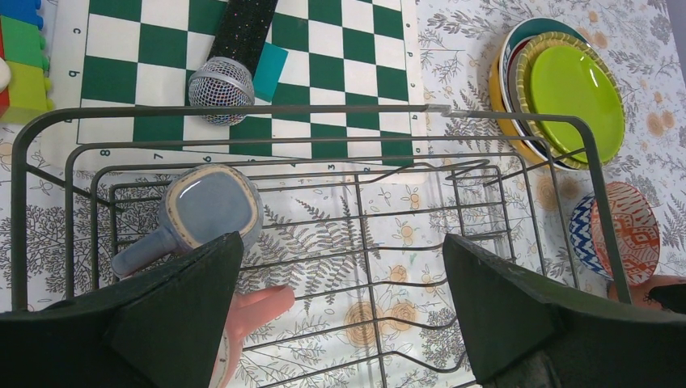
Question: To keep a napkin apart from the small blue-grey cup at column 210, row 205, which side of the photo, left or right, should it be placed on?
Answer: right

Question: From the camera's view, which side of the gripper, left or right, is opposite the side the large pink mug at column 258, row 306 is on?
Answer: right

